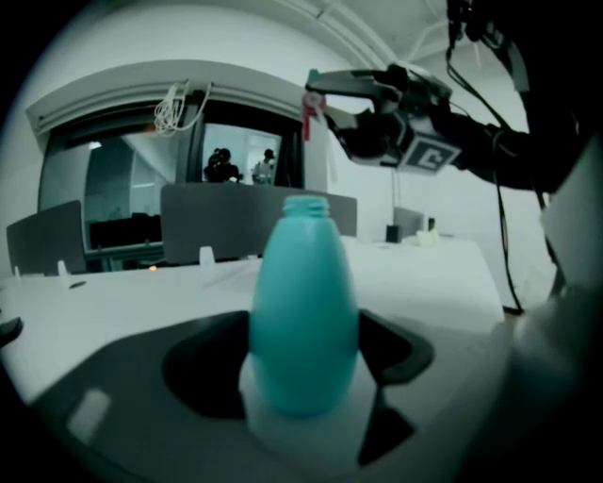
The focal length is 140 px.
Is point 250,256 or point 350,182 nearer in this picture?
point 250,256

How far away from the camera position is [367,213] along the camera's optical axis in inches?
42.68

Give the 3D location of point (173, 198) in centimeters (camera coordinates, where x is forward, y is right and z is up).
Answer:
(31.9, -37.2, 12.6)

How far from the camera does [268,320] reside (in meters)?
0.063

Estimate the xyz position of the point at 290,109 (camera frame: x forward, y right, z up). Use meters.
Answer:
(0.804, -0.087, 0.953)

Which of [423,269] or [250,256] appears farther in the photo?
[250,256]

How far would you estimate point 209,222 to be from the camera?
1.251ft

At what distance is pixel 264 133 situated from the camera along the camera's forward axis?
97.3 centimetres

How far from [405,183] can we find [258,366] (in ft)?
6.487

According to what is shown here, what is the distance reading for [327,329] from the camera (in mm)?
59

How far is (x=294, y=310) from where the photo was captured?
5.9 cm

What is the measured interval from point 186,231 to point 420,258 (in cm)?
80.9

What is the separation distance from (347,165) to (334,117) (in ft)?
2.897

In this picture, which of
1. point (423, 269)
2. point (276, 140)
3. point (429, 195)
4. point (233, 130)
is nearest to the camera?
point (423, 269)

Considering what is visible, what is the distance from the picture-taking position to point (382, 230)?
4.211 ft

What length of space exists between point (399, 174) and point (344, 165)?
37.80 inches

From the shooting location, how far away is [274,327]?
0.060 meters

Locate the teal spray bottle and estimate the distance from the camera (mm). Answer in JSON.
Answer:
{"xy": [303, 302], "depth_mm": 60}
